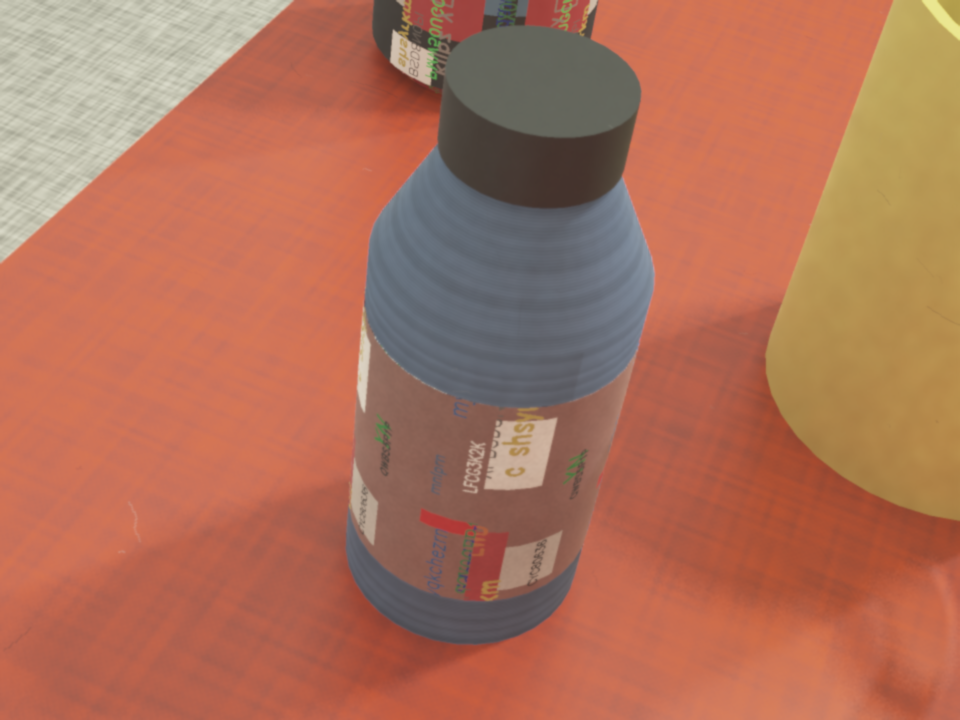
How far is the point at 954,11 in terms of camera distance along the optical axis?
11.86 inches

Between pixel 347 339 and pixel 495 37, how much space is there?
5.01 inches

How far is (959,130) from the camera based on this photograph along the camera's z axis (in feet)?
0.831

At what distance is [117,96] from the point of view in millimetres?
1502

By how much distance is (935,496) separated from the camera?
0.998ft

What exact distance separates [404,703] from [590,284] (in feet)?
0.311

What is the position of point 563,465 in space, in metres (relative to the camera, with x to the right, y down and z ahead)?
(0.014, 0.018, 0.237)

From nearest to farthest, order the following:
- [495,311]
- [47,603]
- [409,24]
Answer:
1. [495,311]
2. [47,603]
3. [409,24]

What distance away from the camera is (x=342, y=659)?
0.867ft

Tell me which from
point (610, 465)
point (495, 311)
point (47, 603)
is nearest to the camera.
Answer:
point (495, 311)

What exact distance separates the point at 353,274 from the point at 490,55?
14.1cm

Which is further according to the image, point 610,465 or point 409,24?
point 409,24

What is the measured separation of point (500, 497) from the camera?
238 mm

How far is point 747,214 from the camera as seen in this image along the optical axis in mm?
381

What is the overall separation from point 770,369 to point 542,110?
0.151 m

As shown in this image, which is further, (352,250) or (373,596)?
(352,250)

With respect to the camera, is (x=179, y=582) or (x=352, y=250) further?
(x=352, y=250)

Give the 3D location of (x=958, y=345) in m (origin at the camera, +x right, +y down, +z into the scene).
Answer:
(0.097, -0.003, 0.277)

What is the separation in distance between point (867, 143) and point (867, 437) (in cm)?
6.6

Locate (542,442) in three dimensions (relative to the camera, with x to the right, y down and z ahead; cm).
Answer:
(1.0, 1.4, 22.9)

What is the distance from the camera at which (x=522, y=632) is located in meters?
0.273

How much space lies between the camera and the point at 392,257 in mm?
220

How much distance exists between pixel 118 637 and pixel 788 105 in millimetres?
265
